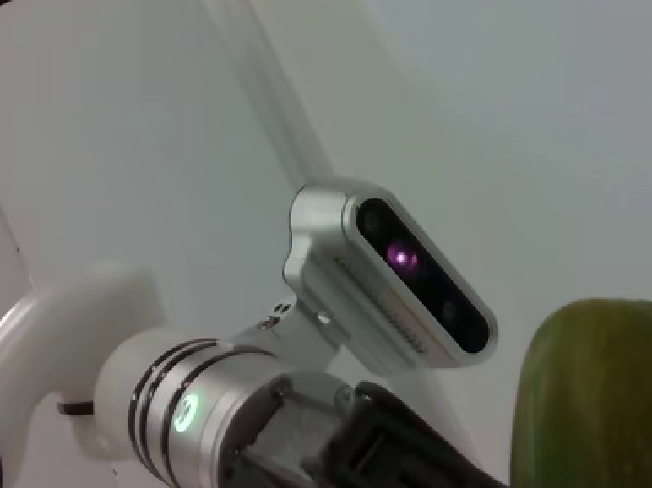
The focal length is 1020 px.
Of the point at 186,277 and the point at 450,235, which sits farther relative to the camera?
the point at 186,277

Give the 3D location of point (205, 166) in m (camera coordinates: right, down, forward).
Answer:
(-0.144, -0.093, 1.235)

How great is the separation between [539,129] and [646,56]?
0.457 ft

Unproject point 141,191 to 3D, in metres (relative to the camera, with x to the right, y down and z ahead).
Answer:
(-0.221, -0.064, 1.249)

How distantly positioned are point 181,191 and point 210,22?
0.676ft

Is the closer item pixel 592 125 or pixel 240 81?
pixel 592 125

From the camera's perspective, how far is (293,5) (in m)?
1.00

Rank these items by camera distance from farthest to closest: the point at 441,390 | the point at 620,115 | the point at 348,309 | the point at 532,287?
the point at 441,390
the point at 532,287
the point at 620,115
the point at 348,309

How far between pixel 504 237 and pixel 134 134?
58.5 cm

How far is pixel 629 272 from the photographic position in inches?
27.04

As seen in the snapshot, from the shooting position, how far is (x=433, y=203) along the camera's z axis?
0.92 meters

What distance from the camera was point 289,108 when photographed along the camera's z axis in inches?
44.89

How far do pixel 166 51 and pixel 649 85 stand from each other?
78.0 cm

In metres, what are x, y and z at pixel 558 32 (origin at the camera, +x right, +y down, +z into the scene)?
(0.148, -0.135, 0.638)

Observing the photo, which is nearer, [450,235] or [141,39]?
[450,235]

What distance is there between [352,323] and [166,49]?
928mm

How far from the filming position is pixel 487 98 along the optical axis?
751 millimetres

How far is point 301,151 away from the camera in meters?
1.16

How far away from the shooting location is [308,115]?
1.10 meters

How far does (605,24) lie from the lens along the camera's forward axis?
1.951ft

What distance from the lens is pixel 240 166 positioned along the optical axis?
1.23m

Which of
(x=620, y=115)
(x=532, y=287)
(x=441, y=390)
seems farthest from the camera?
(x=441, y=390)

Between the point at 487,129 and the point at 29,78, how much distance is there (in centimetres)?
71.4
